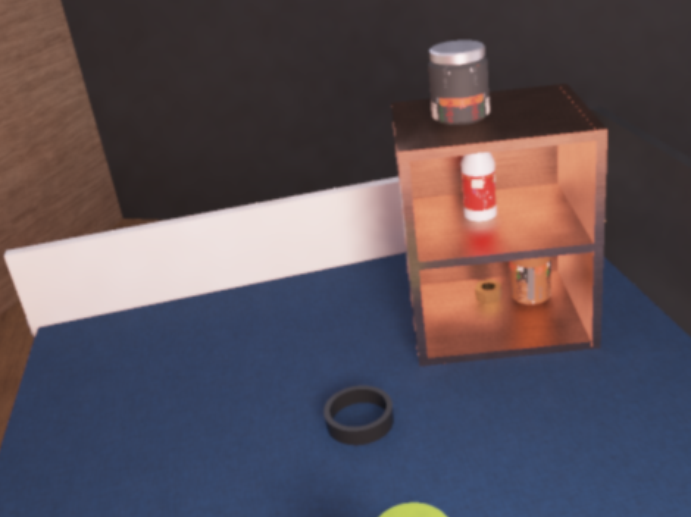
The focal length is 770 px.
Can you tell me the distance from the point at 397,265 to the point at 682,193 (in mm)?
495

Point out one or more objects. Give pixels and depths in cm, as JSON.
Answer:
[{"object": "jar", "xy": [459, 82], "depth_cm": 99.4}, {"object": "bottle", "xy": [478, 187], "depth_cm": 110.0}]

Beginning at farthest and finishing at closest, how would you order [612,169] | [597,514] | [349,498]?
[612,169], [349,498], [597,514]

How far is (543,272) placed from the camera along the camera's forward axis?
1171 millimetres

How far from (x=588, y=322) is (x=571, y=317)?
55mm

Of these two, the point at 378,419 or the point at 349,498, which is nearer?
the point at 349,498

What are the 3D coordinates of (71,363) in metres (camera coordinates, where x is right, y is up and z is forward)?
(-0.435, -0.167, 1.250)

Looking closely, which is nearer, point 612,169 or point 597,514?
point 597,514

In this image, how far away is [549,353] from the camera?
1.111 meters

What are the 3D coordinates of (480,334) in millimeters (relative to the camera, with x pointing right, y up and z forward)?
(201, -113, 1152)

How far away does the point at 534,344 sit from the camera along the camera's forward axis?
1112 mm

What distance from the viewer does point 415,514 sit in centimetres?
87.9

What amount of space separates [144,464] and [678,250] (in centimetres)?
85.0

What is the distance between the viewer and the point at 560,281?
1.252 m

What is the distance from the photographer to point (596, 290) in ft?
3.474

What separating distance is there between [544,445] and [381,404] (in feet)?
0.733

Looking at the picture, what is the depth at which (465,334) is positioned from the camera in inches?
45.54

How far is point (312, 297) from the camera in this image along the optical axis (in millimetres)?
1333
